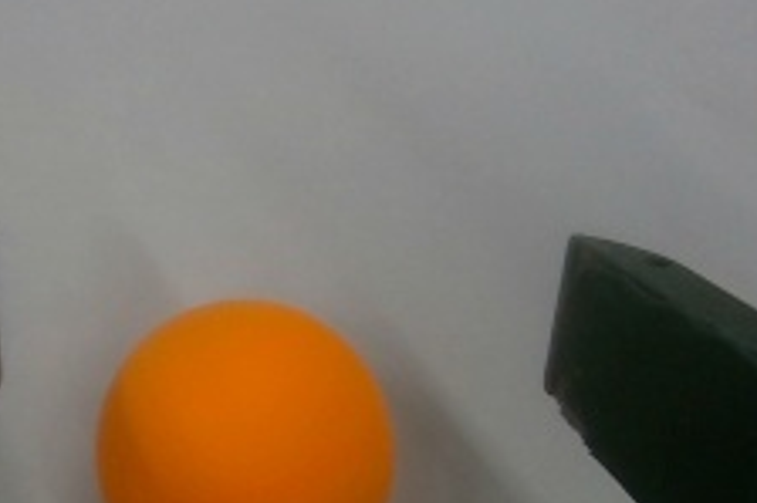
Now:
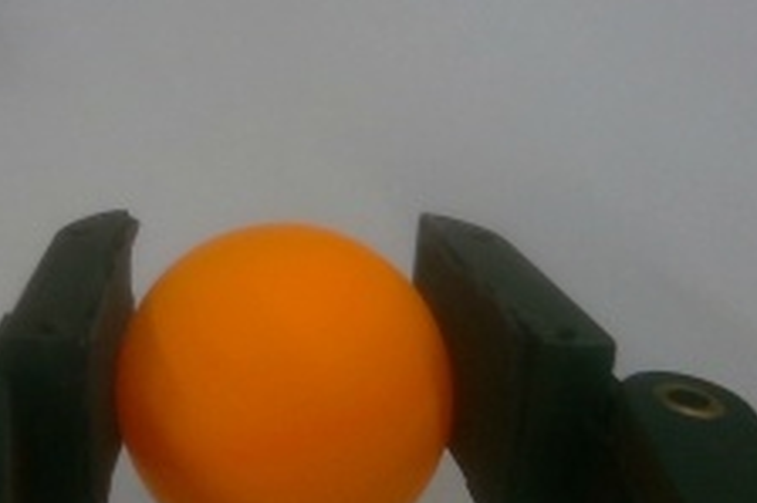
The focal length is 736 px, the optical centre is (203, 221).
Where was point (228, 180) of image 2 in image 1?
out of view
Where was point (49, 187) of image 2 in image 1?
out of view
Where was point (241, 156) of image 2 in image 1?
out of view
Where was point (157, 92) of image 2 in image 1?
out of view
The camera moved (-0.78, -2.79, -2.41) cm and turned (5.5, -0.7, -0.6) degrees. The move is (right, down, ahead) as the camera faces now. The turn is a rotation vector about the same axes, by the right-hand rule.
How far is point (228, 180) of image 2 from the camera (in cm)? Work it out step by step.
Match in image 1: out of view, so can't triangulate
Estimated depth ≈ 20.6 cm
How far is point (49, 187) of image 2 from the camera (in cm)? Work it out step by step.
Match in image 1: out of view, so can't triangulate
Estimated depth ≈ 20.6 cm
